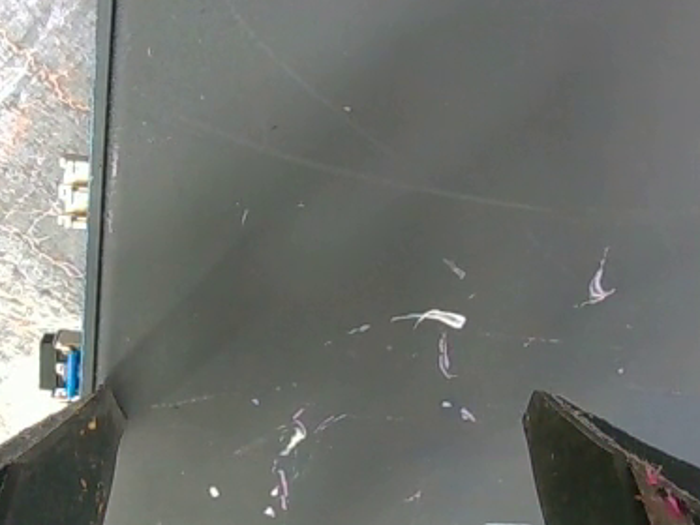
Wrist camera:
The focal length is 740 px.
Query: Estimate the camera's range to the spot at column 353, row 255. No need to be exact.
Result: 15 cm
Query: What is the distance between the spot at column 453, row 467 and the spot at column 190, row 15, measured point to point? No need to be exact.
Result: 12 cm
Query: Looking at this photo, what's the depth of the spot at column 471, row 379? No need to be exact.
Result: 17 cm
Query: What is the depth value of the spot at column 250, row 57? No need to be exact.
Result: 14 cm
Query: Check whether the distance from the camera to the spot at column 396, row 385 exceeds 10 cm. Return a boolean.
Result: True
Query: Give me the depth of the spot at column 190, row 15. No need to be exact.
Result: 13 cm
